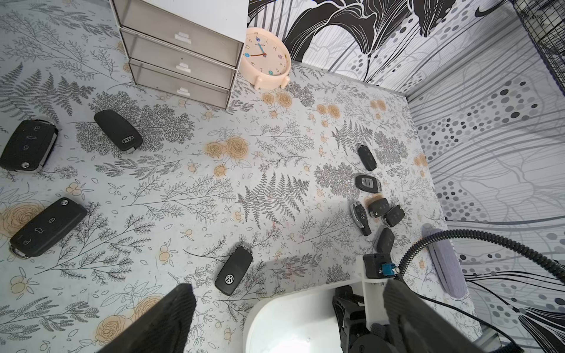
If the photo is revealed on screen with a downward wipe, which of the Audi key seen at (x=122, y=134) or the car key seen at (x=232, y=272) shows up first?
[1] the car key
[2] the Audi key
2
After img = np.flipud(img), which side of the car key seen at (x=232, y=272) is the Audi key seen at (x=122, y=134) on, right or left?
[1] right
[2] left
2
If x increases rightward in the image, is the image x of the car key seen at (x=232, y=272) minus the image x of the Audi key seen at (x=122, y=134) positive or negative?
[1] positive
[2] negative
1
